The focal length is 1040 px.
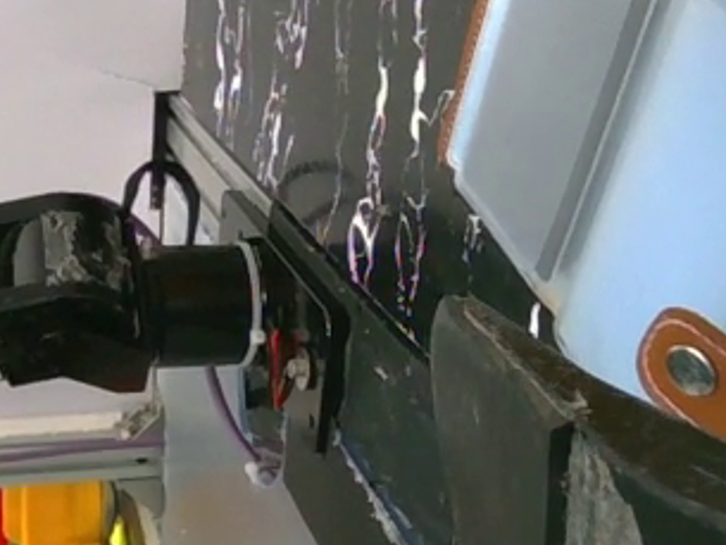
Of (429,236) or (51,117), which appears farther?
(51,117)

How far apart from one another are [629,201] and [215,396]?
43.1 cm

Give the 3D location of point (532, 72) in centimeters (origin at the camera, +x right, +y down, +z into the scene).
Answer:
(4.3, -5.3, 27.4)

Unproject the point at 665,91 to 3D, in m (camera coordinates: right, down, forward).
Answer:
(0.063, -0.039, 0.225)

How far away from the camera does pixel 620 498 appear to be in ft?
0.271

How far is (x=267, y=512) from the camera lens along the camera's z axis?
1.822 feet

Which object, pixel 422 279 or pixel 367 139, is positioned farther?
pixel 367 139

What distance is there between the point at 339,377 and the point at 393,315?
7.2 centimetres

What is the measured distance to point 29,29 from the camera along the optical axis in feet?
2.385

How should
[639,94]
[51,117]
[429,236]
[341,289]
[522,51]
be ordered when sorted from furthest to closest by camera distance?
[51,117]
[341,289]
[429,236]
[522,51]
[639,94]

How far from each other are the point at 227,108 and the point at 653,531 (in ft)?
1.845

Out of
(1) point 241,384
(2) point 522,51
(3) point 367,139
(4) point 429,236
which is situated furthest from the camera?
(1) point 241,384

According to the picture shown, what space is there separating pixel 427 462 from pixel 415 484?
0.015 metres

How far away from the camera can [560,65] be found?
0.859 ft

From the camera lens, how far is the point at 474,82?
30.2cm

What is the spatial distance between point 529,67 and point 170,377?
58.3 centimetres

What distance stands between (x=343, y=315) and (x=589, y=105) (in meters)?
0.213

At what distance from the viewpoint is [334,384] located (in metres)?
0.455

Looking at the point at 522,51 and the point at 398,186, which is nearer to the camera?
the point at 522,51

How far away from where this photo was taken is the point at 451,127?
32.0 cm

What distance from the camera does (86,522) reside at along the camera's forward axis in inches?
39.42

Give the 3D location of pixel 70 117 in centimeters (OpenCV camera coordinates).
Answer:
(-22.4, -11.8, 76.5)

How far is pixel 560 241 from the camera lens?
0.877ft
